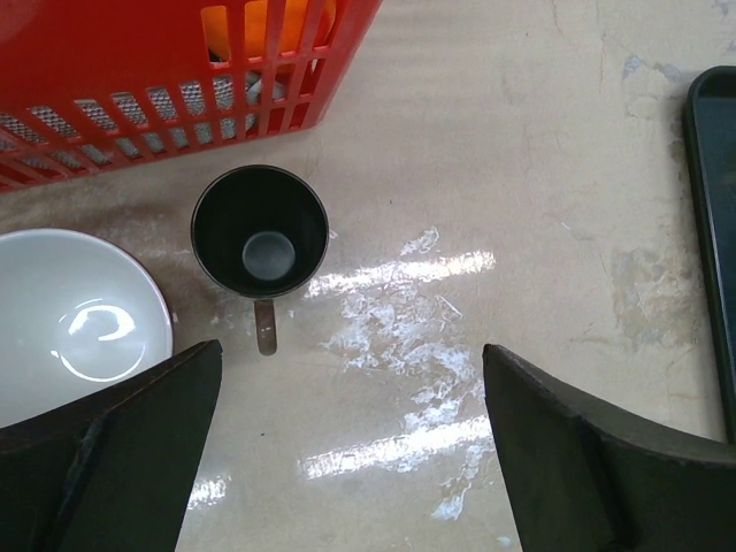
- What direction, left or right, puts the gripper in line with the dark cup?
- Left.
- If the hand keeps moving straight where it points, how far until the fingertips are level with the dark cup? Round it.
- Approx. 14 cm.
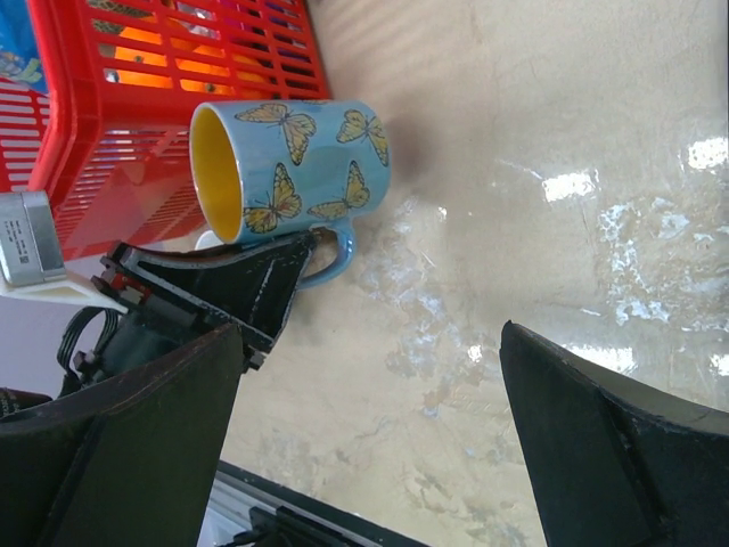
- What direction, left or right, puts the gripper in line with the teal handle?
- Left.
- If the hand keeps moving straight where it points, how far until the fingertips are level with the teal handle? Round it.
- Approx. 15 cm.
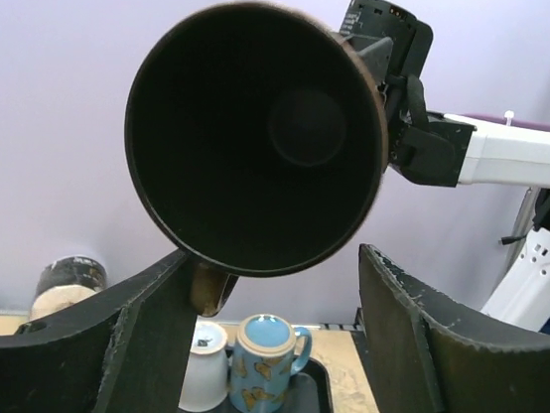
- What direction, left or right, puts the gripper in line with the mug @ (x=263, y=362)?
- Left.
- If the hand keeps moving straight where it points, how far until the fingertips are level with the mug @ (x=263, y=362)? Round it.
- Approx. 9 cm.
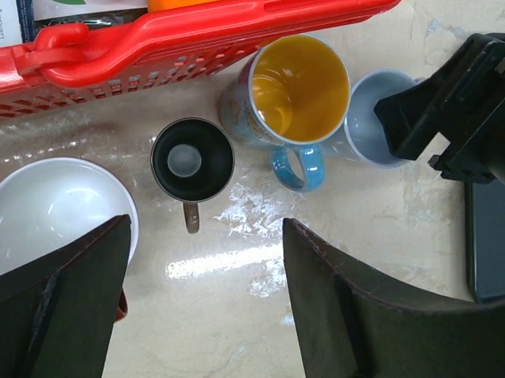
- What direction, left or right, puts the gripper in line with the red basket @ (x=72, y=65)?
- Left.
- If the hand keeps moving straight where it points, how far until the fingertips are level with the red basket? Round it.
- Approx. 2 cm.
